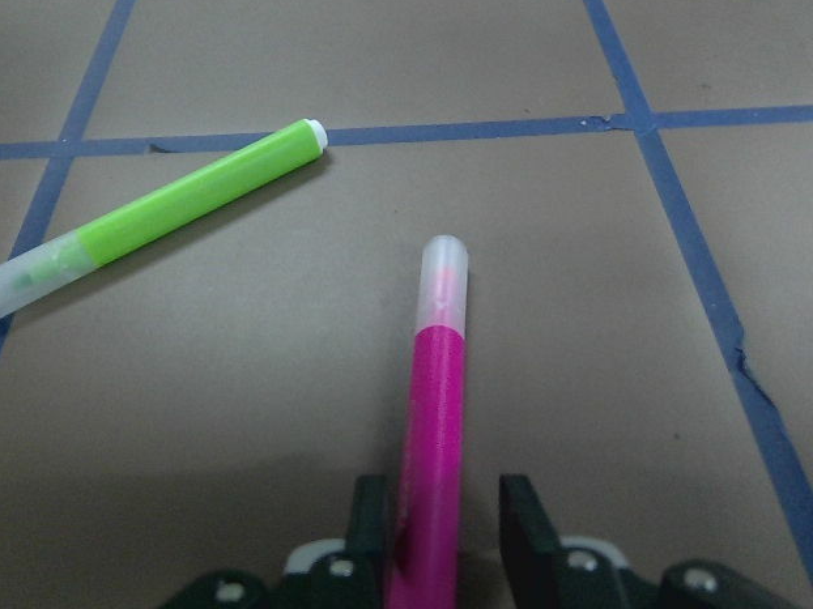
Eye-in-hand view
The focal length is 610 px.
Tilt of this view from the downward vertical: 34°
